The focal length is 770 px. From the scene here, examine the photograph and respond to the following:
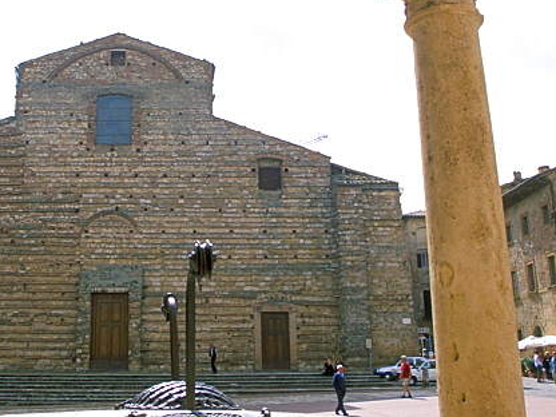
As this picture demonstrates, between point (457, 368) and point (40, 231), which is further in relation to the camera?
point (40, 231)

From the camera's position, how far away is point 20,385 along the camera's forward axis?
25045 mm

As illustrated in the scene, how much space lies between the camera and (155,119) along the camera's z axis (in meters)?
31.2

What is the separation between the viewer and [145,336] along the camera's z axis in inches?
1121

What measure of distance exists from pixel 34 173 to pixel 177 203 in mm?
5805

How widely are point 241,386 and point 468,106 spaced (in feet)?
74.9

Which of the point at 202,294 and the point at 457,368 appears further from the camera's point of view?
the point at 202,294

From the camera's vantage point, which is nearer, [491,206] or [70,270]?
[491,206]

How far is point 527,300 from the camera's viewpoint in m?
43.0

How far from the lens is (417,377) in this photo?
30.4 m

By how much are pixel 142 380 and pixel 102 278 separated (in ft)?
14.1

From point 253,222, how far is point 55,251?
25.5 feet

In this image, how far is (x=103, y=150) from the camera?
3050 centimetres

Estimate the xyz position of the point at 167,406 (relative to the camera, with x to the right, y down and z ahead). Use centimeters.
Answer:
(-68, 119, 468)

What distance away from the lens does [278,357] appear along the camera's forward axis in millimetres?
29600

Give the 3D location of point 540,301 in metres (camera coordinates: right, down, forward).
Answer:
(12.91, 4.56, 41.48)

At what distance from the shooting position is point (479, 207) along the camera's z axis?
15.2ft

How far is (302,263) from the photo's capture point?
30.6m

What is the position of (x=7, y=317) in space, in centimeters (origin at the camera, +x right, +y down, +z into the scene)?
(-1003, 406, 2779)

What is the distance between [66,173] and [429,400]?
15.7 m

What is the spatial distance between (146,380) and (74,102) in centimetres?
1176
